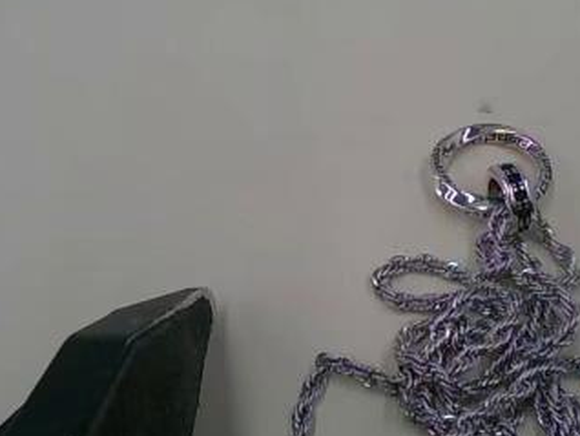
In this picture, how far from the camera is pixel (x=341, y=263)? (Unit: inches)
Roughly 4.2 in from the viewpoint.
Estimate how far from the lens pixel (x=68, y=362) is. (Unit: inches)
3.0 in.
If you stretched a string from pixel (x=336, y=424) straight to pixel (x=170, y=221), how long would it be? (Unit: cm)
My estimate is 4.2 cm.
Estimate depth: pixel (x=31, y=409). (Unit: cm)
7.0 cm, roughly.
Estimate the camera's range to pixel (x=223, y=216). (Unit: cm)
Close to 11.6 cm.
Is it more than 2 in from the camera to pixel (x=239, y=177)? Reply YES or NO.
YES
